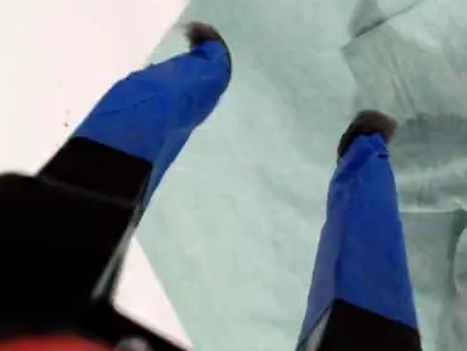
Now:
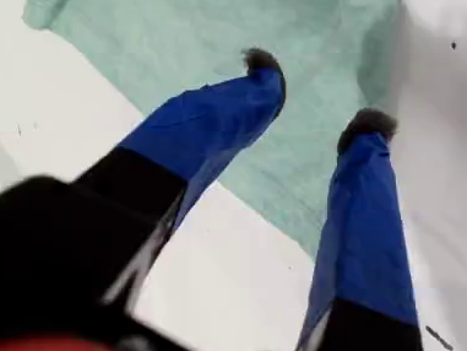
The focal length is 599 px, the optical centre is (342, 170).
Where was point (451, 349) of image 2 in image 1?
out of view
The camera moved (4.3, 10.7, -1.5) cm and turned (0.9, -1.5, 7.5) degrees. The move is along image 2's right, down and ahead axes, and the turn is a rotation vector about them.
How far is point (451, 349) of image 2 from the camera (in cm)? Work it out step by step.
Same point in image 1: out of view, so can't triangulate
Depth ≈ 29.1 cm
